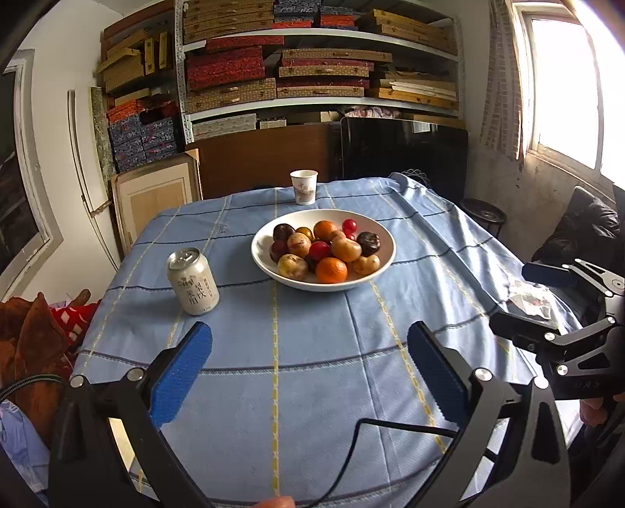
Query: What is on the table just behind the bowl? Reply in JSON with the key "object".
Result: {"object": "paper cup"}
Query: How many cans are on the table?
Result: There is one can on the table.
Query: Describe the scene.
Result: A table covered with a blue cloth with yellow stitching holds a white bowl of fruit-like items, a light-colored can and a paper cup. Black gripper parts, some with blue pads, reach in from the lower edges and the right. Behind the table are shelves stacked with patterned boxes, and a bright window is on the right.
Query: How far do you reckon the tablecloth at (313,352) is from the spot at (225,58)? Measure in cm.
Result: 143.2 cm
